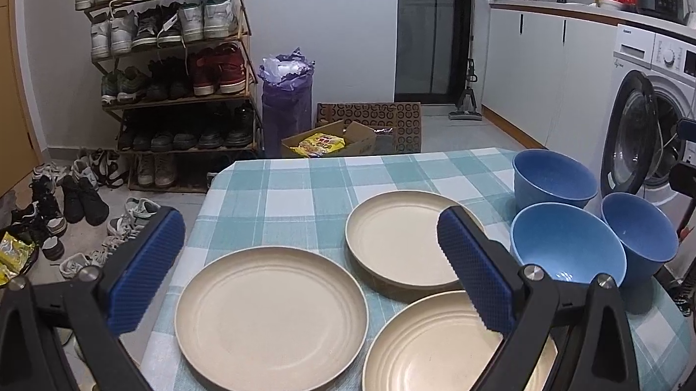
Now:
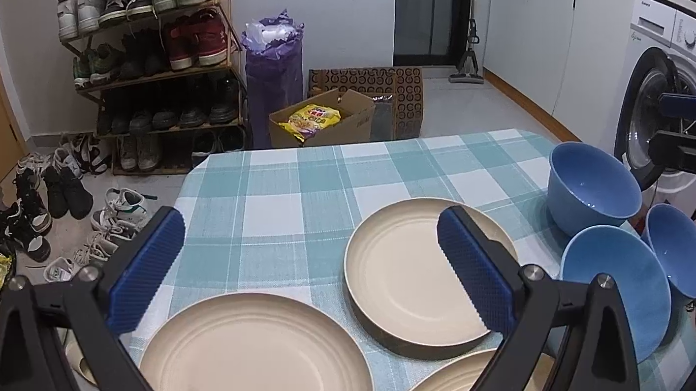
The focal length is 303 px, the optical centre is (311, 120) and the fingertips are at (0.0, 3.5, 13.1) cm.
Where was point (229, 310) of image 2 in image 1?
[253, 262]
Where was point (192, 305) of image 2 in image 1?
[225, 256]
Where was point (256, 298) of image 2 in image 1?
[276, 252]
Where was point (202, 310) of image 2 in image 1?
[231, 262]
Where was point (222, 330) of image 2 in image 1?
[248, 277]
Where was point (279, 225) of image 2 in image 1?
[294, 209]
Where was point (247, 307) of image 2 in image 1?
[269, 260]
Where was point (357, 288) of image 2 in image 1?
[358, 249]
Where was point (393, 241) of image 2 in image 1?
[386, 219]
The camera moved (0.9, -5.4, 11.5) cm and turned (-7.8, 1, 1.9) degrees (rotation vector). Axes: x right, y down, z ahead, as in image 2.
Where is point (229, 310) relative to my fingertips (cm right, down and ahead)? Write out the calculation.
In image 1: (253, 262)
Lens distortion: too large to triangulate
Depth by eye ~ 23.7 cm
Right of the camera ~ -7.8 cm
Down from the camera ~ 17.9 cm
From the fingertips = (right, down, depth) - fingertips = (-7.8, 17.9, 23.7) - (0.0, 3.5, 13.1) = (-7.8, 14.4, 10.6) cm
Between the fingers? no
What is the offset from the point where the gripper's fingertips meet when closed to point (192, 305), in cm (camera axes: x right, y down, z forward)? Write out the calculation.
In image 1: (225, 256)
Lens distortion: too large to triangulate
Depth by eye ~ 22.9 cm
Right of the camera ~ -11.1 cm
Down from the camera ~ 17.4 cm
From the fingertips = (right, down, depth) - fingertips = (-11.1, 17.4, 22.9) - (0.0, 3.5, 13.1) = (-11.1, 13.9, 9.8) cm
Between the fingers? no
